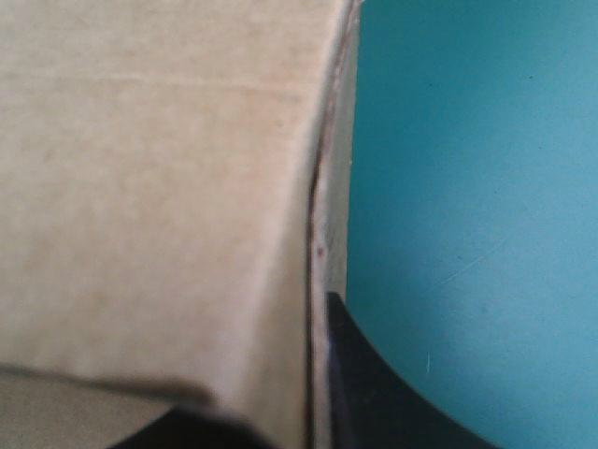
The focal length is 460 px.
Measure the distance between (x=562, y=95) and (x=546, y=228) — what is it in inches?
2.98

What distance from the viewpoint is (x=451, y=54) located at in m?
0.28

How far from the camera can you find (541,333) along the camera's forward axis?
0.22 metres

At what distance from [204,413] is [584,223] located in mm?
222

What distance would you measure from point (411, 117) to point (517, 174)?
68mm

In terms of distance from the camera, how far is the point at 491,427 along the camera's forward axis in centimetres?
21.0

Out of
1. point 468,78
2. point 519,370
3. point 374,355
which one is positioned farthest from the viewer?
point 468,78

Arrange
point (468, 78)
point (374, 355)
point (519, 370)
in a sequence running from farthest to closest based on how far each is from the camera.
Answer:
point (468, 78)
point (519, 370)
point (374, 355)

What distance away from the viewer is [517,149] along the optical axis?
0.818 ft

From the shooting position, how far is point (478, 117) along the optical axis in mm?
263

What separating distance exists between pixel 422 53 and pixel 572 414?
0.21 meters

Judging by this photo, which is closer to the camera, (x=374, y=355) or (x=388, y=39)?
(x=374, y=355)

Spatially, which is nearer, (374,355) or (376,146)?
(374,355)

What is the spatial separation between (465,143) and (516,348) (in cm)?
11.0

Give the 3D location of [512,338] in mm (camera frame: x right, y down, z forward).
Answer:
(101, 64, 220)

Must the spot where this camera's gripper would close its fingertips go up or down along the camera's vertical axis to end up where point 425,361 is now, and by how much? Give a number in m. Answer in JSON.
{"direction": "down", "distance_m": 0.046}

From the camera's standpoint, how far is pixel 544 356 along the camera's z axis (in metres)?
0.21

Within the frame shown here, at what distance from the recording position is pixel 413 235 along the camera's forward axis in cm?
25.2

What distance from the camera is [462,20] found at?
0.29m

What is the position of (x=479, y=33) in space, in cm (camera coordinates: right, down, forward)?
(11.0, -10.2, 28.1)

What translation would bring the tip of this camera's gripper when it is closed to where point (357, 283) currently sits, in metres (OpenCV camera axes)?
(0.031, 0.012, 0.131)

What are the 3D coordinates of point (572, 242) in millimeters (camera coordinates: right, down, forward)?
(132, 19, 225)

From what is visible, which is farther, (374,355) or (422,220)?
(422,220)

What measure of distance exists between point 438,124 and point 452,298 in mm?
100

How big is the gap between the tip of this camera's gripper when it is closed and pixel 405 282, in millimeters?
135

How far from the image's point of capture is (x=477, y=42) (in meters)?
0.28

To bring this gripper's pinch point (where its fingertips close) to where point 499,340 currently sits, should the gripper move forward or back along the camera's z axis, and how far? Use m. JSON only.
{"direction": "forward", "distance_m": 0.099}
